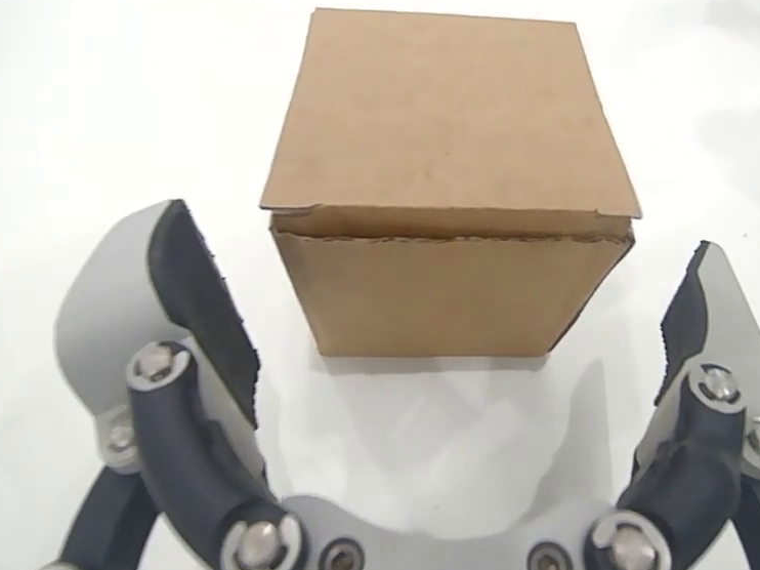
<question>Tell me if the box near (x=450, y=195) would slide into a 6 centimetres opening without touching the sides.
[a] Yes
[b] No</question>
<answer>b</answer>
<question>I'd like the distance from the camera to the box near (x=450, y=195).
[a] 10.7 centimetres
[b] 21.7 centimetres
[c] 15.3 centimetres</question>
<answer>a</answer>
